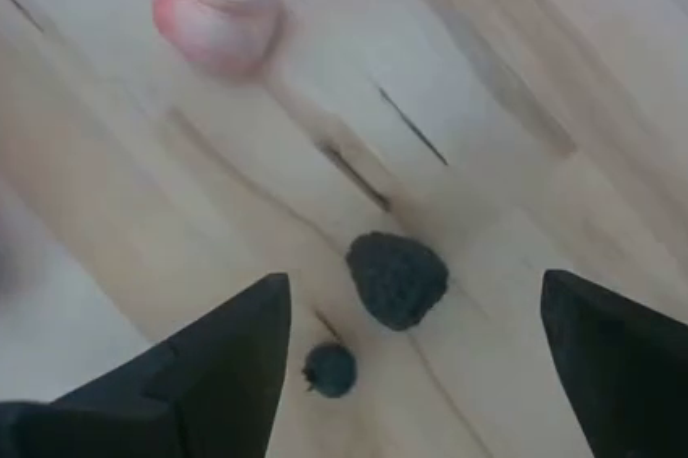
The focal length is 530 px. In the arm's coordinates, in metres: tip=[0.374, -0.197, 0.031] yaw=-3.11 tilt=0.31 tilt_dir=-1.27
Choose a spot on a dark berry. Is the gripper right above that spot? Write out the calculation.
Dark berry: at (399, 282)
Spot straight below the gripper: (416, 266)
Offset right in the picture ≈ -0.005 m
Offset up in the picture ≈ -0.005 m
Picture right, in the arm's axes = (cos(yaw), sin(yaw)) = (cos(-3.11), sin(-3.11)) = (-1.000, -0.032)
Picture up, in the arm's axes = (-sin(yaw), cos(yaw)) = (0.032, -1.000)
Move = offset right × picture right + offset up × picture up = -0.005 × (-1.000, -0.032) + (-0.005) × (0.032, -1.000) = (0.005, 0.005) m
Target = tip + move = (0.374, -0.197) + (0.005, 0.005) = (0.379, -0.192) m
Length of the move = √(0.005² + 0.005²) = 0.007 m
Lined up (within 0.02 m)? 0.007 < 0.02, so yes
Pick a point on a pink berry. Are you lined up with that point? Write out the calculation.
Pink berry: at (219, 12)
Spot straight below the gripper: (416, 266)
Offset right in the picture ≈ -0.049 m
Offset up in the picture ≈ 0.062 m
Picture right, in the arm's axes = (cos(yaw), sin(yaw)) = (cos(-3.11), sin(-3.11)) = (-1.000, -0.032)
Picture up, in the arm's axes = (-sin(yaw), cos(yaw)) = (0.032, -1.000)
Move = offset right × picture right + offset up × picture up = -0.049 × (-1.000, -0.032) + 0.062 × (0.032, -1.000) = (0.051, -0.060) m
Target = tip + move = (0.374, -0.197) + (0.051, -0.060) = (0.425, -0.257) m
Length of the move = √(0.051² + (-0.060)²) = 0.079 m
Lined up (within 0.02 m)? 0.079 ≥ 0.02, so no
